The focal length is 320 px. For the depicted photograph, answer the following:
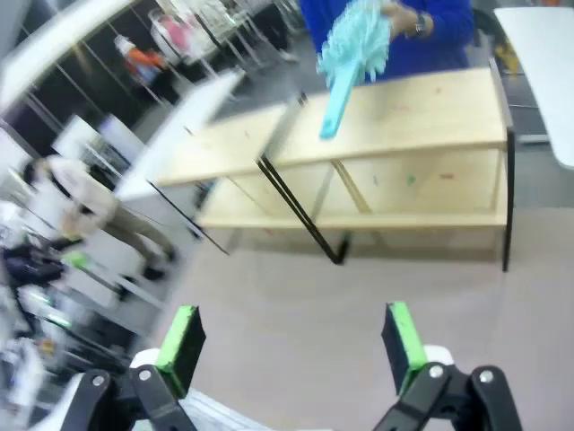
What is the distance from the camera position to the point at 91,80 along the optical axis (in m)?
4.678

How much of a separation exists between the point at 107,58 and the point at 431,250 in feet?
19.737

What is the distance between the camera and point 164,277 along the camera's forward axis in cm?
274.6

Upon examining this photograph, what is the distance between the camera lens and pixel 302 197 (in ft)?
2.520

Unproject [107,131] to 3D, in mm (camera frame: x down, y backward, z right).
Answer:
(-1336, -4192, -2669)

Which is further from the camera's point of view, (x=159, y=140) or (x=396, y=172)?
(x=159, y=140)

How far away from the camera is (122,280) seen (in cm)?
220.6

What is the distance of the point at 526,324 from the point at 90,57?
6.367 m

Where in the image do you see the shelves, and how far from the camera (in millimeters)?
(421, 111), 454 millimeters

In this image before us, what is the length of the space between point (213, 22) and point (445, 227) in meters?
3.999

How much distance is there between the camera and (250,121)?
724 millimetres

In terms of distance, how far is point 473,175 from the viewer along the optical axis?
544 millimetres

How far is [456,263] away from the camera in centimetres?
63.3

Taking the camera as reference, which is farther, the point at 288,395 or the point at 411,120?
the point at 288,395

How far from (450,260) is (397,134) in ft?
1.131

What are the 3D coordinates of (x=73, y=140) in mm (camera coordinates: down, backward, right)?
(-1216, -4046, -3197)

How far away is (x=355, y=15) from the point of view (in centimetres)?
41.8
